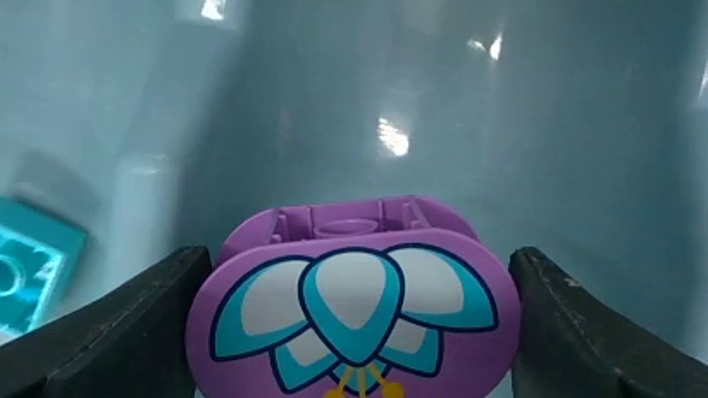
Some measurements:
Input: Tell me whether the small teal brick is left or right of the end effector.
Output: left
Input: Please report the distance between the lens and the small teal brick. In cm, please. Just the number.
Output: 20.2
